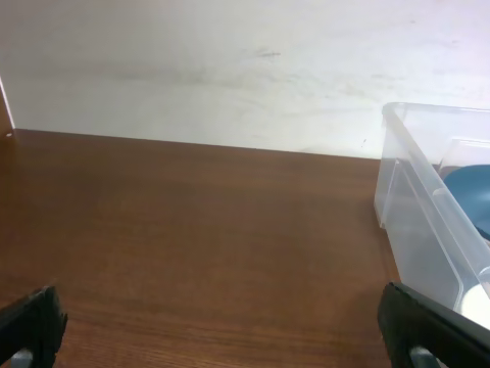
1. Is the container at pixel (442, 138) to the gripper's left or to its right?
Right.
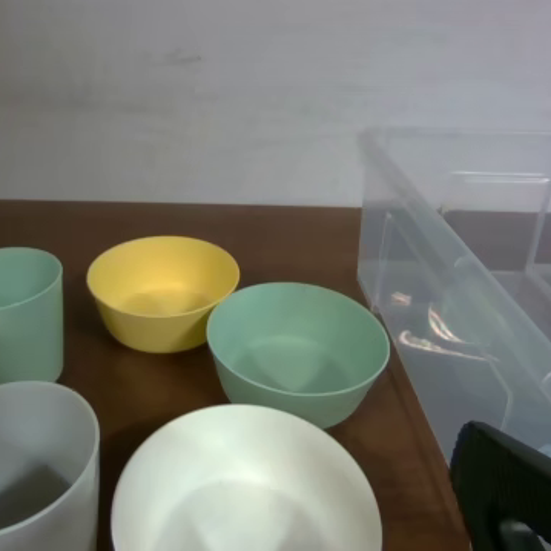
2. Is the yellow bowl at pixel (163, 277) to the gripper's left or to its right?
Left.
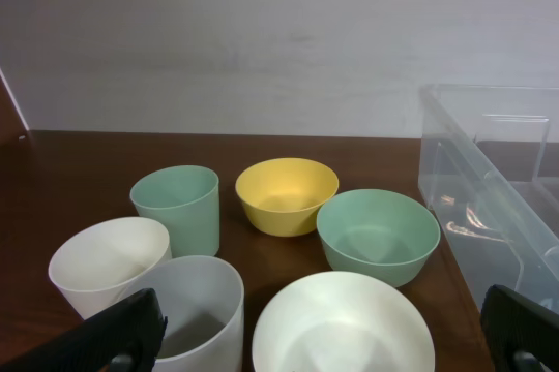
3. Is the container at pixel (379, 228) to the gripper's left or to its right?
Right.
